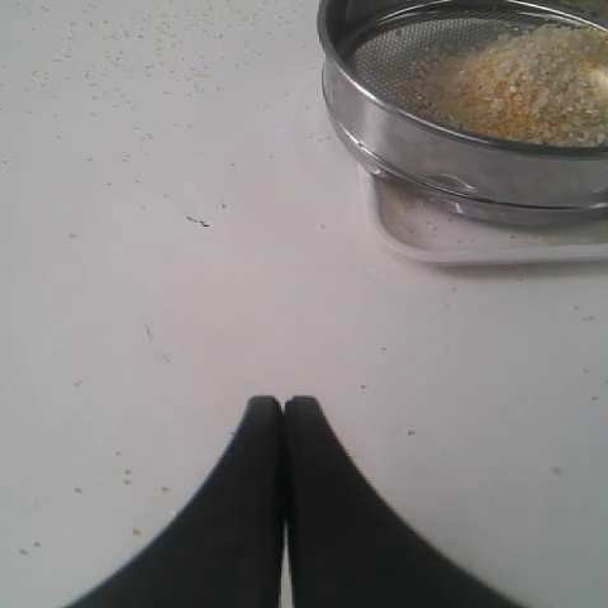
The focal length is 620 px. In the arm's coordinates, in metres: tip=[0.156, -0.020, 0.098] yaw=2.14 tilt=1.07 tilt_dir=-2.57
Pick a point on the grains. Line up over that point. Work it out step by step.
Grains: at (536, 89)
Where the gripper would land: (282, 596)
Error right in the image ≈ 0.133 m
Error up in the image ≈ 0.230 m
Image right, in the arm's axes = (cos(yaw), sin(yaw)) = (cos(2.14), sin(2.14)) = (-0.539, 0.842)
Image up, in the arm's axes = (-sin(yaw), cos(yaw)) = (-0.842, -0.539)
Move = error right × image right + error up × image up = 0.133 × (-0.539, 0.842) + 0.230 × (-0.842, -0.539) = (-0.265, -0.012) m
Target = tip + move = (0.156, -0.020) + (-0.265, -0.012) = (-0.109, -0.032) m
Distance to move = √((-0.265)² + (-0.012)²) = 0.265 m
Lined up already (within 0.02 m)? 0.265 ≥ 0.02, so no
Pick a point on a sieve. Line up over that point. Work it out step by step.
Sieve: at (466, 158)
Where the gripper would land: (282, 596)
Error right in the image ≈ 0.081 m
Error up in the image ≈ 0.160 m
Image right, in the arm's axes = (cos(yaw), sin(yaw)) = (cos(2.14), sin(2.14)) = (-0.539, 0.842)
Image up, in the arm's axes = (-sin(yaw), cos(yaw)) = (-0.842, -0.539)
Move = error right × image right + error up × image up = 0.081 × (-0.539, 0.842) + 0.160 × (-0.842, -0.539) = (-0.178, -0.018) m
Target = tip + move = (0.156, -0.020) + (-0.178, -0.018) = (-0.022, -0.038) m
Distance to move = √((-0.178)² + (-0.018)²) = 0.179 m
Lined up already (within 0.02 m)? 0.179 ≥ 0.02, so no
